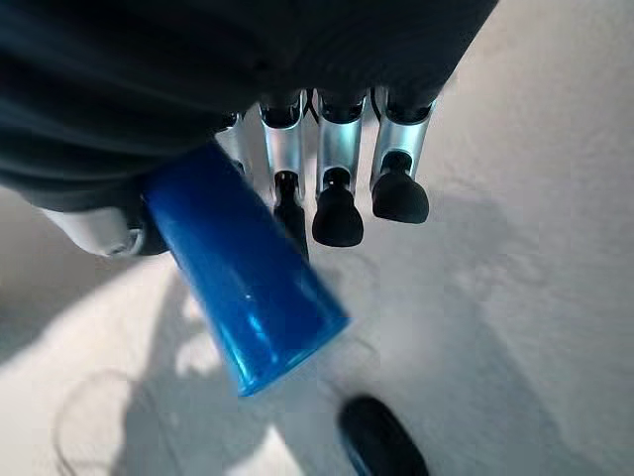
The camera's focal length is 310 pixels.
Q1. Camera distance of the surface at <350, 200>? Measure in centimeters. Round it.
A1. 14 cm.

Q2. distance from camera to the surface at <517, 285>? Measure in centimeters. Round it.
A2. 38 cm.

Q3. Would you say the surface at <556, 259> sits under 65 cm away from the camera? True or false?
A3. True.

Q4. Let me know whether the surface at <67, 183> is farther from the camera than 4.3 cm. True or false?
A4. True.

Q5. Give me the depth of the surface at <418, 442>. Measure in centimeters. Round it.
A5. 38 cm.

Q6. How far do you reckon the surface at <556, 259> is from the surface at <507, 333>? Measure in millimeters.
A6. 109 mm.

